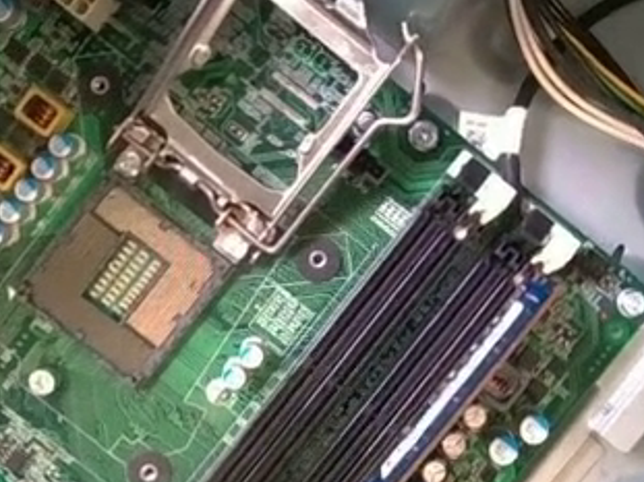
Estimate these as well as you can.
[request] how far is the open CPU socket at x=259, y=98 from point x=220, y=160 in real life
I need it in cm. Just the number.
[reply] 2.1
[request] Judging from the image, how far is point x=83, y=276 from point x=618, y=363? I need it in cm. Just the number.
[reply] 15.0
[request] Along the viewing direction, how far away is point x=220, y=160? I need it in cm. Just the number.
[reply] 21.1
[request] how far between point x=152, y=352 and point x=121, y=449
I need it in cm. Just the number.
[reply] 2.9
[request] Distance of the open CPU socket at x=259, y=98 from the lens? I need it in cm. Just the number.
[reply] 22.0
